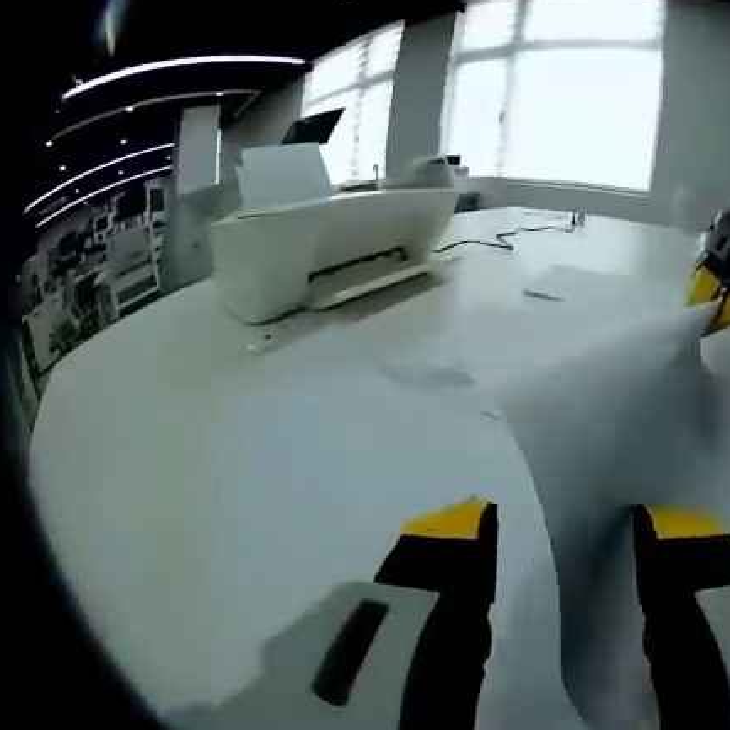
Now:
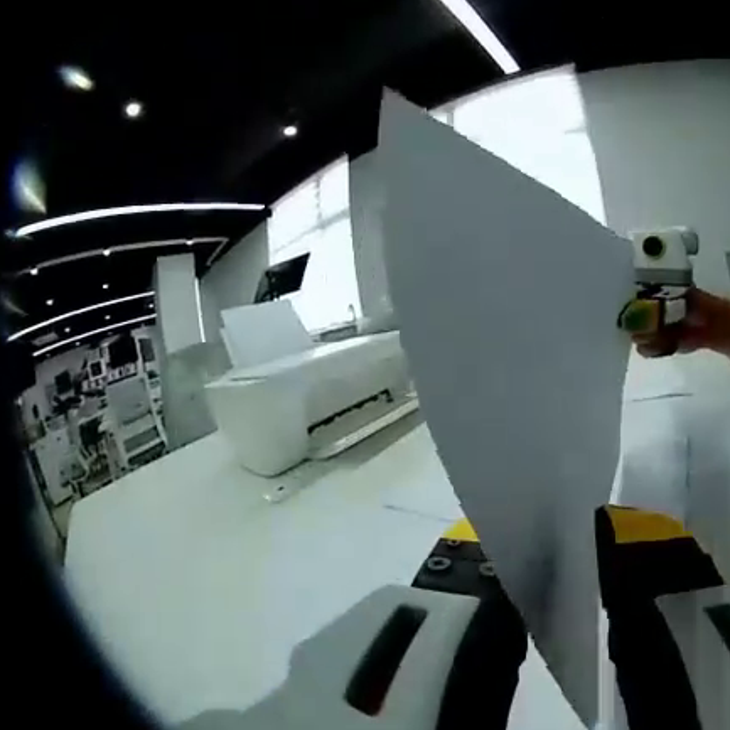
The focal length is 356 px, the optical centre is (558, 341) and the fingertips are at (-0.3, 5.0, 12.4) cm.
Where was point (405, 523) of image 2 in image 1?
[401, 393]
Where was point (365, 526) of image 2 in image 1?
[354, 391]
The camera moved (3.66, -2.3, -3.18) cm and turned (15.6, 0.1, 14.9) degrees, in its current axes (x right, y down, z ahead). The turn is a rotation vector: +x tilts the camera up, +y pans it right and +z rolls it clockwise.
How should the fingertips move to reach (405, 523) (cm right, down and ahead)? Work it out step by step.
In image 1: (401, 393)
Lens distortion: too large to triangulate
Depth: about 27.8 cm
Right of the camera: about -14.3 cm
Down from the camera: about 17.0 cm
From the fingertips = (right, down, depth) - fingertips = (-14.3, 17.0, 27.8) - (-0.3, 5.0, 12.4) = (-14.0, 12.0, 15.4) cm
If I closed now, would that point be between the fingertips? no
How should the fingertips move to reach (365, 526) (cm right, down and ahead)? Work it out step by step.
In image 1: (354, 391)
Lens distortion: too large to triangulate
Depth: about 26.9 cm
Right of the camera: about -18.6 cm
Down from the camera: about 17.8 cm
From the fingertips = (right, down, depth) - fingertips = (-18.6, 17.8, 26.9) - (-0.3, 5.0, 12.4) = (-18.3, 12.8, 14.5) cm
If I closed now, would that point be between the fingertips? no
